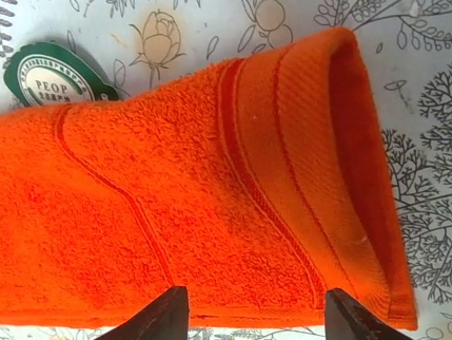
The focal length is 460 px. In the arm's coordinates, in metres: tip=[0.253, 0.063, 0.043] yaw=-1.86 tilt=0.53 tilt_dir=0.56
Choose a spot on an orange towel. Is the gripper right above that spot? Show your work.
Orange towel: at (205, 186)
Where the gripper would land: (285, 252)
Offset right in the image ≈ -0.025 m
Offset up in the image ≈ 0.026 m
Image right, in the arm's axes = (cos(yaw), sin(yaw)) = (cos(-1.86), sin(-1.86)) = (-0.285, -0.958)
Image up, in the arm's axes = (-sin(yaw), cos(yaw)) = (0.958, -0.285)
Move = offset right · image right + offset up · image up = -0.025 · (-0.285, -0.958) + 0.026 · (0.958, -0.285) = (0.032, 0.017) m
Goal = tip + move = (0.253, 0.063) + (0.032, 0.017) = (0.285, 0.080) m
Length of the move = √(0.032² + 0.017²) = 0.036 m
Lined up (within 0.02 m)? 0.036 ≥ 0.02, so no
